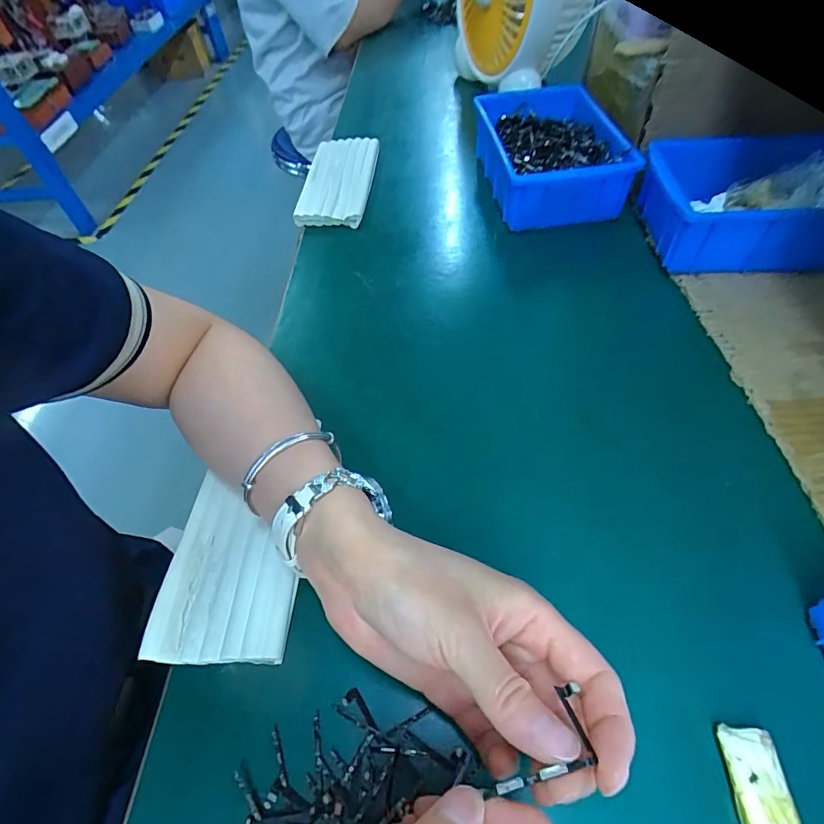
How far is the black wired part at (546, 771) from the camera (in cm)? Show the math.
Edge pixels: (481, 792), (594, 750)
True span ≈ 4.3 cm
Span in pixels = sqrt((594 - 481)^2 + (792 - 750)^2) = 121 px
Focal length ≈ 460 px
Distance from the camera = focal length * true span / span in pixels = 460 * 4.3 / 121 = 16.3 cm
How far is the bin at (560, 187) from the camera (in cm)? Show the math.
Edge pixels: (476, 157), (644, 158)
True span ≈ 18.3 cm
Span in pixels = sqrt((644 - 476)^2 + (158 - 157)^2) = 168 px
Distance from the camera = focal length * true span / span in pixels = 460 * 18.3 / 168 = 50.1 cm
